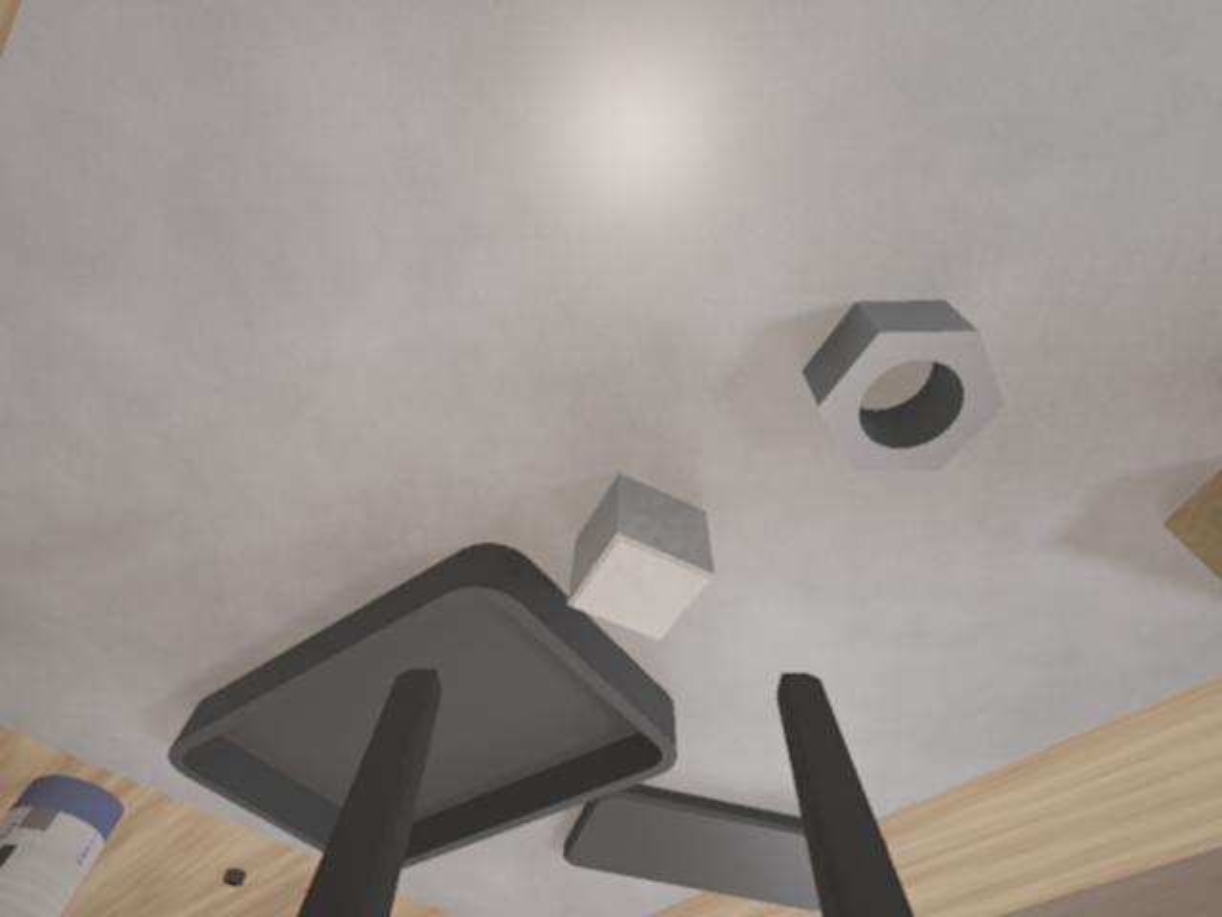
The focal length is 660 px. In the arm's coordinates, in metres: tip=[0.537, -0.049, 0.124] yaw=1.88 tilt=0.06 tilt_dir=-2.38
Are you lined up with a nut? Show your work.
Nut: at (925, 413)
Spot straight below the gripper: (619, 432)
Gap right in the picture: about 0.081 m
Gap up in the picture: about 0.013 m
Picture right, in the arm's axes = (cos(yaw), sin(yaw)) = (cos(1.88), sin(1.88)) = (-0.304, 0.953)
Picture up, in the arm's axes = (-sin(yaw), cos(yaw)) = (-0.953, -0.304)
Move = gap right * picture right + gap up * picture up = 0.081 * (-0.304, 0.953) + 0.013 * (-0.953, -0.304) = (-0.037, 0.073) m
New position = tip + move = (0.537, -0.049) + (-0.037, 0.073) = (0.500, 0.024) m
Distance to move = sqrt((-0.037)^2 + 0.073^2) = 0.082 m
Lined up (within 0.02 m)? 0.082 >= 0.02, so no
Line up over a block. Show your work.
Block: at (640, 558)
Spot straight below the gripper: (619, 432)
Gap right in the picture: about 0.007 m
Gap up in the picture: about -0.021 m
Picture right, in the arm's axes = (cos(yaw), sin(yaw)) = (cos(1.88), sin(1.88)) = (-0.304, 0.953)
Picture up, in the arm's axes = (-sin(yaw), cos(yaw)) = (-0.953, -0.304)
Move = gap right * picture right + gap up * picture up = 0.007 * (-0.304, 0.953) + (-0.021) * (-0.953, -0.304) = (0.018, 0.013) m
New position = tip + move = (0.537, -0.049) + (0.018, 0.013) = (0.555, -0.036) m
Distance to move = sqrt(0.018^2 + 0.013^2) = 0.022 m
Lined up already (within 0.02 m)? 0.022 >= 0.02, so no
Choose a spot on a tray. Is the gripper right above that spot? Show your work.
Tray: at (489, 721)
Spot straight below the gripper: (619, 432)
Gap right in the picture: about -0.050 m
Gap up in the picture: about -0.134 m
Picture right, in the arm's axes = (cos(yaw), sin(yaw)) = (cos(1.88), sin(1.88)) = (-0.304, 0.953)
Picture up, in the arm's axes = (-sin(yaw), cos(yaw)) = (-0.953, -0.304)
Move = gap right * picture right + gap up * picture up = -0.050 * (-0.304, 0.953) + (-0.134) * (-0.953, -0.304) = (0.143, -0.007) m
New position = tip + move = (0.537, -0.049) + (0.143, -0.007) = (0.680, -0.056) m
Distance to move = sqrt(0.143^2 + (-0.007)^2) = 0.143 m
Lined up (within 0.02 m)? 0.143 >= 0.02, so no
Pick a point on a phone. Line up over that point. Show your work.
Phone: at (695, 845)
Spot straight below the gripper: (619, 432)
Gap right in the picture: about 0.038 m
Gap up in the picture: about -0.216 m
Picture right, in the arm's axes = (cos(yaw), sin(yaw)) = (cos(1.88), sin(1.88)) = (-0.304, 0.953)
Picture up, in the arm's axes = (-sin(yaw), cos(yaw)) = (-0.953, -0.304)
Move = gap right * picture right + gap up * picture up = 0.038 * (-0.304, 0.953) + (-0.216) * (-0.953, -0.304) = (0.194, 0.102) m
New position = tip + move = (0.537, -0.049) + (0.194, 0.102) = (0.731, 0.053) m
Distance to move = sqrt(0.194^2 + 0.102^2) = 0.219 m
Lined up already (within 0.02 m)? 0.219 >= 0.02, so no
